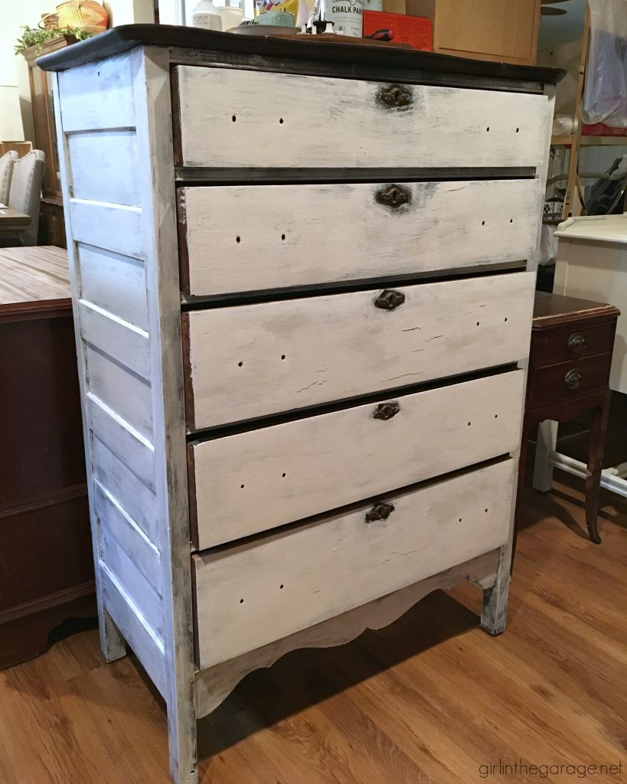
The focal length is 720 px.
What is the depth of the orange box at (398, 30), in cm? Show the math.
Edge pixels: (362, 25), (432, 35)
Physical size ≈ 13.6 cm
Size in the image = √((432 − 362)² + (35 − 25)²) = 71 px
Depth = focal length × physical size / size in the image = 720 × 13.6 / 71 = 137.9 cm
